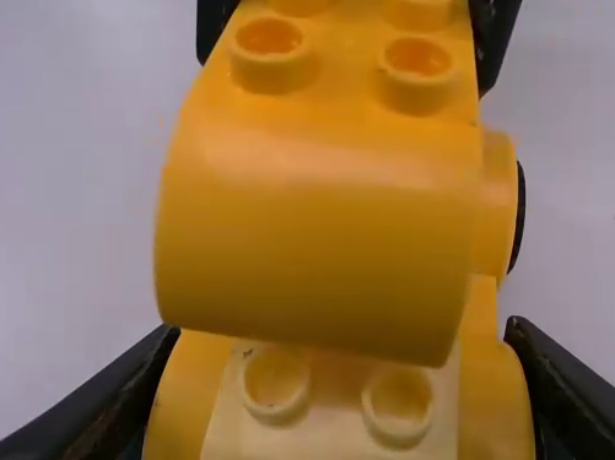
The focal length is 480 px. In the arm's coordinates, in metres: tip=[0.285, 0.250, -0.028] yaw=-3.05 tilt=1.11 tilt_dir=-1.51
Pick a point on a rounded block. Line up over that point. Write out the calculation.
Rounded block: pixel (316, 216)
Going straight down, the gripper lands at: (343, 347)
Offset right in the image: about -0.005 m
Offset up in the image: about -0.004 m
Image right, in the arm's axes = (cos(yaw), sin(yaw)) = (cos(-3.05), sin(-3.05)) = (-0.996, -0.091)
Image up, in the arm's axes = (-sin(yaw), cos(yaw)) = (0.091, -0.996)
Move = offset right * image right + offset up * image up = -0.005 * (-0.996, -0.091) + (-0.004) * (0.091, -0.996) = (0.005, 0.004) m
New position = tip + move = (0.285, 0.250) + (0.005, 0.004) = (0.290, 0.254) m
Distance to move = sqrt(0.005^2 + 0.004^2) = 0.006 m
Already lined up (within 0.02 m)? 0.006 < 0.02, so yes
